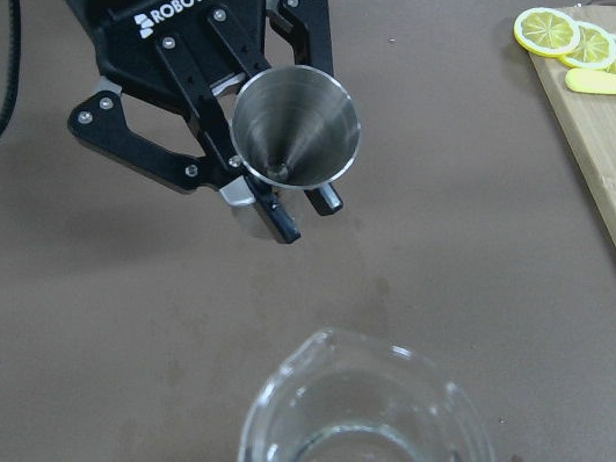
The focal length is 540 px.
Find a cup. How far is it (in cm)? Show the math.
Position in the image: (354, 397)
Edges: (259, 395), (464, 395)
Span in the image = 464 - 259 = 205 px
Physical span ≈ 14.2 cm
Distance from the camera = focal length * physical span / span in the image = 540 * 14.2 / 205 = 37.4 cm
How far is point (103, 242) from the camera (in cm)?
39.8
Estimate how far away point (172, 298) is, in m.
0.385
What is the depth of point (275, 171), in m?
0.237
